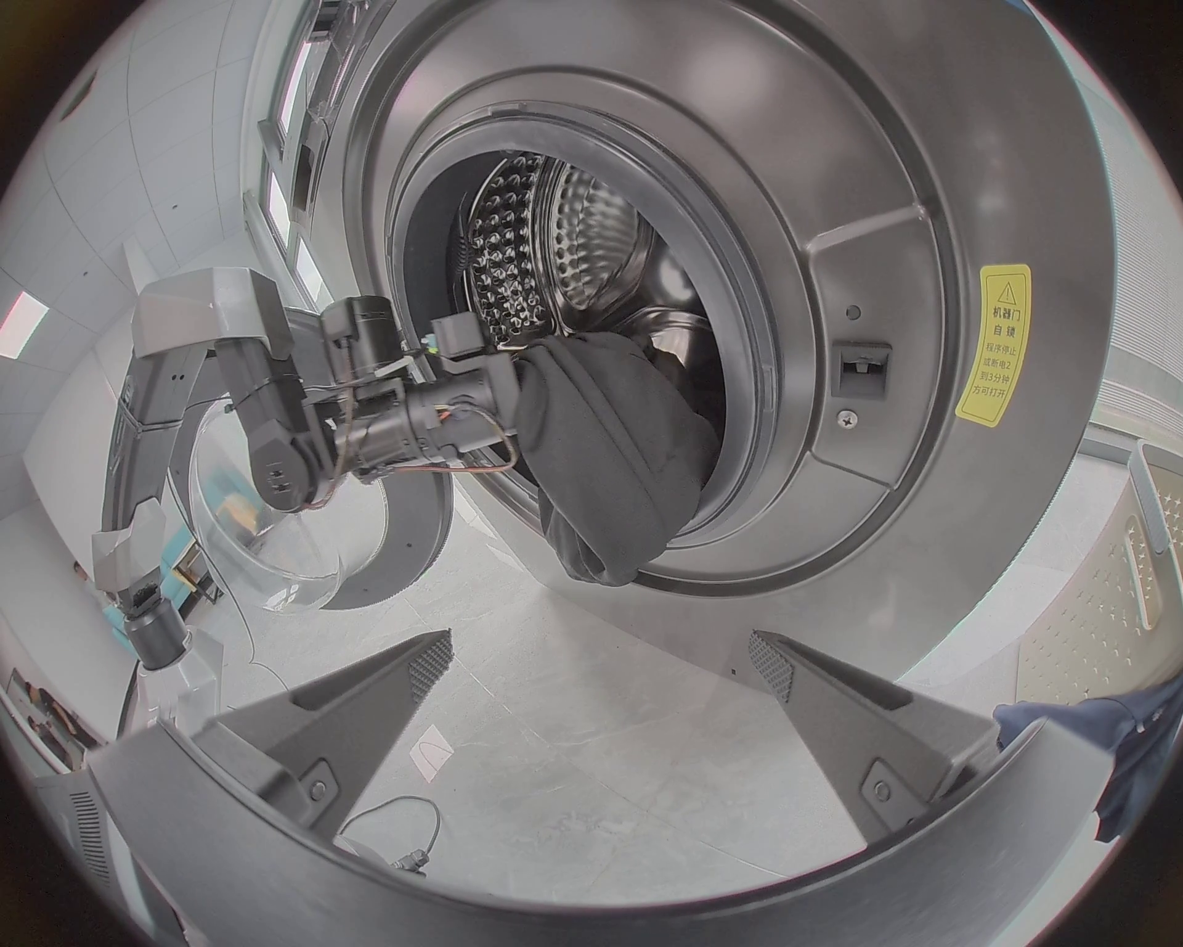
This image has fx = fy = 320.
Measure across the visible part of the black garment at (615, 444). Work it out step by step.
True size ≈ 14.5 cm
Edges: (571, 336), (660, 555)
Size in pixels = √((660 − 571)² + (555 − 336)²) = 236 px
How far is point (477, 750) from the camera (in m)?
0.41
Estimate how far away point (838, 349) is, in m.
0.09
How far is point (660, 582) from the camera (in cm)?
29.8
